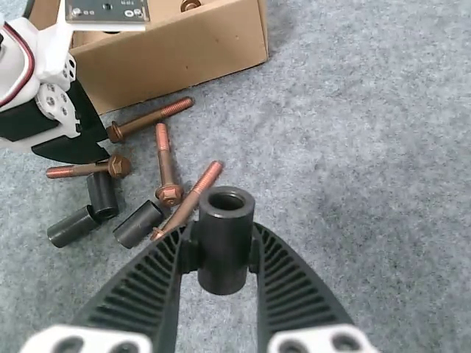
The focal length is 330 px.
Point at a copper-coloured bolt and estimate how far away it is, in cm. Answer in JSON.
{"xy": [118, 132], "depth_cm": 27.7}
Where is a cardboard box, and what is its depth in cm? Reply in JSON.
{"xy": [208, 42], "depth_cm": 26.0}
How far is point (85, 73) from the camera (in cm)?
26.2
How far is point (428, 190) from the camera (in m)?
0.221
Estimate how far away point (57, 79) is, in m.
0.190
